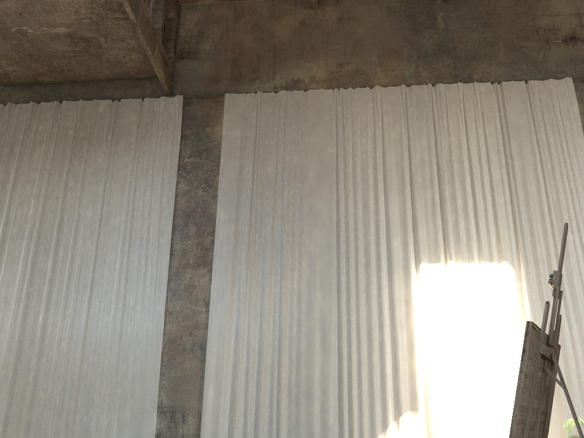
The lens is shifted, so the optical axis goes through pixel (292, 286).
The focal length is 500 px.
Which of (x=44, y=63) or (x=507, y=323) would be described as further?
(x=44, y=63)

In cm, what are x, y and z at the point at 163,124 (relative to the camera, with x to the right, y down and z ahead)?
(-293, -369, 1142)

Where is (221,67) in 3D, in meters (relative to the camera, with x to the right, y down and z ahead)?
(-1.68, -5.25, 11.96)

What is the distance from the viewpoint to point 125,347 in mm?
9864

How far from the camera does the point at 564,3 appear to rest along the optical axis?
1174cm

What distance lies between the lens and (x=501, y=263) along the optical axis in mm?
9805

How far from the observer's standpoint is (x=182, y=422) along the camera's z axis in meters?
9.51

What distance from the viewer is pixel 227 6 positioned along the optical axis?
12509 millimetres

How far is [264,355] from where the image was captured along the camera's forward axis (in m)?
9.55

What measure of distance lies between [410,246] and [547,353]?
7.77 meters

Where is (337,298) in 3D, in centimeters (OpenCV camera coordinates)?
(89, 23, 989)

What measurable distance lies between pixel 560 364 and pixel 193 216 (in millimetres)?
7805

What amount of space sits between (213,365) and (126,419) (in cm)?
190

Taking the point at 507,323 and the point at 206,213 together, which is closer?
the point at 507,323

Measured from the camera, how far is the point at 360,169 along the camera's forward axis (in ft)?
35.1

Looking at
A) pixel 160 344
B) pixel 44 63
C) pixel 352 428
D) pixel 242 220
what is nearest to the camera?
pixel 352 428

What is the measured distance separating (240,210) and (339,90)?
11.9 ft

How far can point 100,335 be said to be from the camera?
9966 mm

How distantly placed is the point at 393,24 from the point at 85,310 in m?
9.58

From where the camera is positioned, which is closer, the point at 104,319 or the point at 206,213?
the point at 104,319

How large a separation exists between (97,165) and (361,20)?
712 cm

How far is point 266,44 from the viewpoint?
12.1 metres

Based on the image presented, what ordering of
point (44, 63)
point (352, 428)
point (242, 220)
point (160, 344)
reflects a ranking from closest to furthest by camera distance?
point (352, 428), point (160, 344), point (242, 220), point (44, 63)
